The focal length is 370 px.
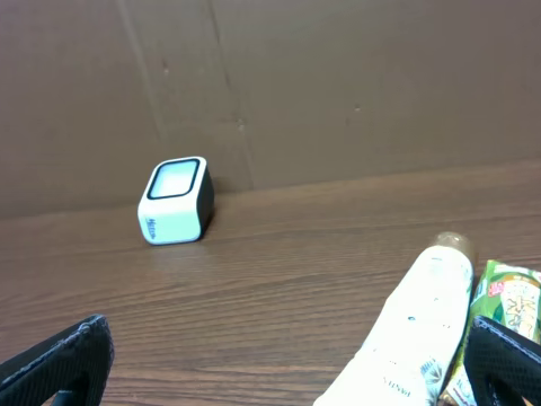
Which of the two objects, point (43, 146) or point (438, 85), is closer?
point (438, 85)

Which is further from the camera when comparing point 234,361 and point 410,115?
point 410,115

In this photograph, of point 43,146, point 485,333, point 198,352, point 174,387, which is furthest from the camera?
point 43,146

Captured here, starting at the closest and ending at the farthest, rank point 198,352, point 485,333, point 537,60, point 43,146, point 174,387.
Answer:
point 485,333 → point 174,387 → point 198,352 → point 537,60 → point 43,146

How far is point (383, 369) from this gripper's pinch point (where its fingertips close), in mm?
183

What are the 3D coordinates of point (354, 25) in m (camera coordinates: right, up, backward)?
(0.121, 0.255, -0.516)

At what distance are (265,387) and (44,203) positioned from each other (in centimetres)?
68.0

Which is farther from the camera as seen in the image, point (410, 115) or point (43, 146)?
point (43, 146)

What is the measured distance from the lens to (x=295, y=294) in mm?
384

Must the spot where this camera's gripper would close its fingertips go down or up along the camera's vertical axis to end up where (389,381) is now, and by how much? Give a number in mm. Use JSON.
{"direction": "down", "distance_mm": 82}

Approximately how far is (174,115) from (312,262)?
0.367 meters

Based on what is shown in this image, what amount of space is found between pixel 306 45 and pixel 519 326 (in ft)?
1.492

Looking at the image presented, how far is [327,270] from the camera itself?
0.410 m

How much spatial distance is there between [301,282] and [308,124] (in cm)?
29.1

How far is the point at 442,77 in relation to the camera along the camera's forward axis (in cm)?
52.5

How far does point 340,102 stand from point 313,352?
392 millimetres

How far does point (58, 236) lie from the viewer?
2.136 feet

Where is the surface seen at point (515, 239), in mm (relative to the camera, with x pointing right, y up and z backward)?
(270, -40, -388)

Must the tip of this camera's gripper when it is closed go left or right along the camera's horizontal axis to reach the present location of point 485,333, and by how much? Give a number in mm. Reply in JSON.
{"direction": "right", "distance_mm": 47}

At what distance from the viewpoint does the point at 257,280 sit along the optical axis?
1.377 feet

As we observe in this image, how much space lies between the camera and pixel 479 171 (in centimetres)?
54.5

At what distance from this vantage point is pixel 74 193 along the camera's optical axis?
2.439ft

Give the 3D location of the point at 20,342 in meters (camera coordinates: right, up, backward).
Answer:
(-0.272, -0.152, -0.408)

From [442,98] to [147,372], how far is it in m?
0.526

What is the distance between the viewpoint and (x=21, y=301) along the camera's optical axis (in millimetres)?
482

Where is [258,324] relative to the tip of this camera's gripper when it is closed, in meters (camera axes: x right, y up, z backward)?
(-0.015, -0.084, -0.263)

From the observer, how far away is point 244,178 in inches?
26.00
